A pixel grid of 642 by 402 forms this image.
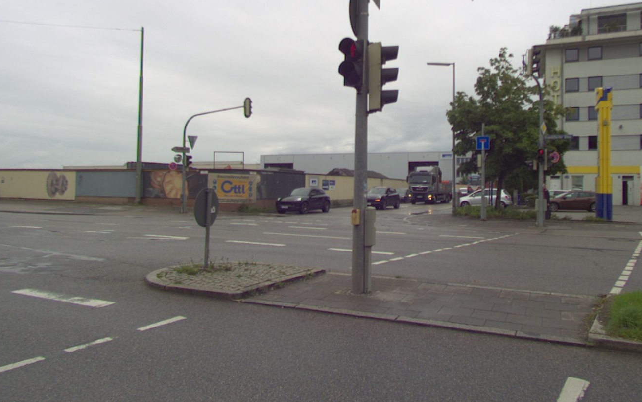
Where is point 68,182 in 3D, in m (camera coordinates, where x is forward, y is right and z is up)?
(35.43, -17.90, 1.31)

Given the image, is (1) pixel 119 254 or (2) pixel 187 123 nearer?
(1) pixel 119 254

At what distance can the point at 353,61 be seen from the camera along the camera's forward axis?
593 centimetres

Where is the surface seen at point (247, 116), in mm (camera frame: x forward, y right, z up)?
(26100, -3908, 4380)

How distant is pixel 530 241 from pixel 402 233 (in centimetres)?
465

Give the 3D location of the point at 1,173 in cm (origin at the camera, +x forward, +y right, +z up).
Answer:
(3881, -2470, 208)

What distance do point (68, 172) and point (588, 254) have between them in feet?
112

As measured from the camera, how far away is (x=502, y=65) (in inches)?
990

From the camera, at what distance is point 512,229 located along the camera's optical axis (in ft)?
63.2

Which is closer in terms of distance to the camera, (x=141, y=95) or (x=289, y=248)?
(x=289, y=248)

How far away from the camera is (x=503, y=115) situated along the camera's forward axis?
22393 mm

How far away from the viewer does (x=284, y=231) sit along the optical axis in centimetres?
1714

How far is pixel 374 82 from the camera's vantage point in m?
6.19

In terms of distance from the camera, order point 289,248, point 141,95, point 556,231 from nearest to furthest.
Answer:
point 289,248
point 556,231
point 141,95

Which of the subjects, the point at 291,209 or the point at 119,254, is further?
the point at 291,209

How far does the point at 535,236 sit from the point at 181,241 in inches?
467

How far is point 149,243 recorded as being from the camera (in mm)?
12011

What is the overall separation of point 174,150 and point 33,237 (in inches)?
558

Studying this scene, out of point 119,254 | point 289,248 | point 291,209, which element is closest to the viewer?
point 119,254

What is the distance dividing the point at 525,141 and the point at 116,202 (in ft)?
86.0

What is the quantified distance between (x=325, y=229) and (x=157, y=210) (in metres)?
15.3

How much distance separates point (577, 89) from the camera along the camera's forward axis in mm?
44945

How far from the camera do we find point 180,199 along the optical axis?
2760 cm
